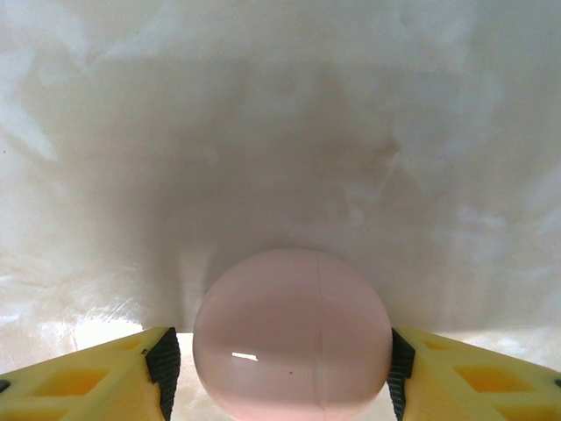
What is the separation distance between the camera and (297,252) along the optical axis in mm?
87

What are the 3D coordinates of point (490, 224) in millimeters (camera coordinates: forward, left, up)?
(90, -55, -3)

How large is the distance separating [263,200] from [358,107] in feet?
0.11

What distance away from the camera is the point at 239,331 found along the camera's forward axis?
0.08 metres

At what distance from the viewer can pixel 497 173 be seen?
87 millimetres

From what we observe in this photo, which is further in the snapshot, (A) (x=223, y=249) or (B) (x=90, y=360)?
(A) (x=223, y=249)

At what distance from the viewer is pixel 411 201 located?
89 mm

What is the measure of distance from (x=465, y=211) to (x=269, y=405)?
6.9 centimetres

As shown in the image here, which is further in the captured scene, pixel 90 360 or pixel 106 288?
pixel 106 288

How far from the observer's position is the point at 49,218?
91mm

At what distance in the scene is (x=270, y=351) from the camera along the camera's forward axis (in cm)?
7.9

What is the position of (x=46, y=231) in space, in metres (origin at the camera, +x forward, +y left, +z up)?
(0.092, 0.063, -0.005)

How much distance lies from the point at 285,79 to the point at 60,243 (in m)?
0.07

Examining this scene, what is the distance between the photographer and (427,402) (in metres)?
0.07

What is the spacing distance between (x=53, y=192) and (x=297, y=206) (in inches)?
2.51

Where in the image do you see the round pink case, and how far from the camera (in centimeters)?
[291, 325], 7.9 centimeters

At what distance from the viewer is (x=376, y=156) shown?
0.282ft
